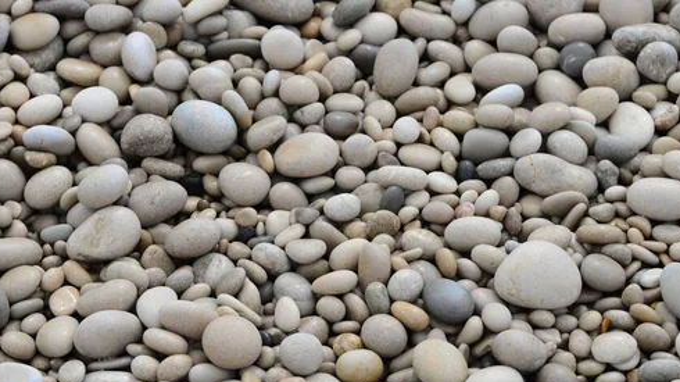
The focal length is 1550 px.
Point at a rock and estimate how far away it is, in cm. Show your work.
Position in the image: (539, 277)
Edge pixels: (496, 274), (582, 281)
Apparent size = √((582 - 496)² + (281 - 274)²) = 86 px
True size ≈ 6.3 cm
Distance from the camera = focal length × true size / apparent size = 1550 × 6.3 / 86 = 113.5 cm
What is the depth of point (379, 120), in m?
1.254
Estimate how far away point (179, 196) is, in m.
1.202
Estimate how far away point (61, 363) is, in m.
1.139
